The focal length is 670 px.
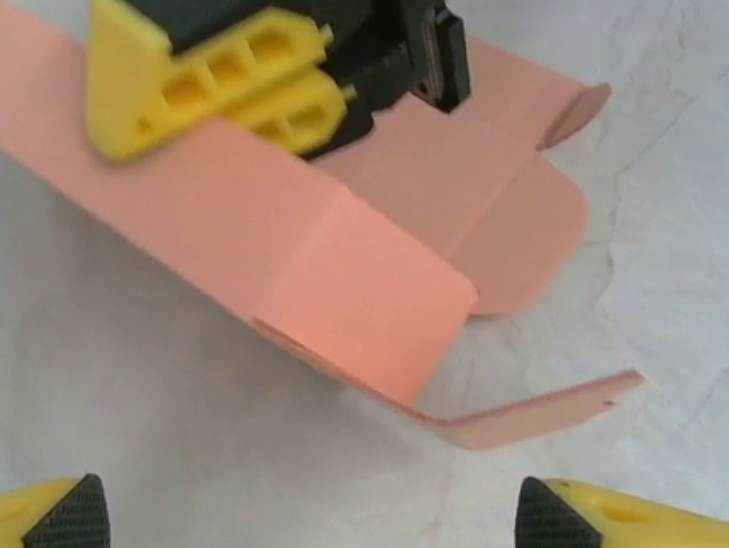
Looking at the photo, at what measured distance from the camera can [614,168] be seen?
11.94 inches

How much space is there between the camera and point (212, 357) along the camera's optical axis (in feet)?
0.857

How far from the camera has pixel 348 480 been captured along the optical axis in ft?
0.778

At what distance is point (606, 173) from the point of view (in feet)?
0.992

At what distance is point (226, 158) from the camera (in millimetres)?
160

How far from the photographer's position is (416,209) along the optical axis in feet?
0.962

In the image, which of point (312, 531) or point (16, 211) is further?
point (16, 211)

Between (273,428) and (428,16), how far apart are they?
0.499 ft

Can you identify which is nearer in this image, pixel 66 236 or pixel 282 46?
pixel 282 46

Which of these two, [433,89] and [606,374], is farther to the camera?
[606,374]

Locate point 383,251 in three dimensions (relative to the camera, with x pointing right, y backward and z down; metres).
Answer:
(0.004, -0.153, -0.005)

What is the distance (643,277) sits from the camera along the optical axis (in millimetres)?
276

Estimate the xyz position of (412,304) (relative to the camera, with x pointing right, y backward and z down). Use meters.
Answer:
(0.011, -0.157, 0.007)

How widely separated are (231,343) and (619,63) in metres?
0.233

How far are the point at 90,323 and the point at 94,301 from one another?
1.0 centimetres

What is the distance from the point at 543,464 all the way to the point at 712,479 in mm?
56

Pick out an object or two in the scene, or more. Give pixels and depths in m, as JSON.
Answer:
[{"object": "paper box", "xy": [343, 262], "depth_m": 0.150}]

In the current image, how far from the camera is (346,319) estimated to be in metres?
0.149
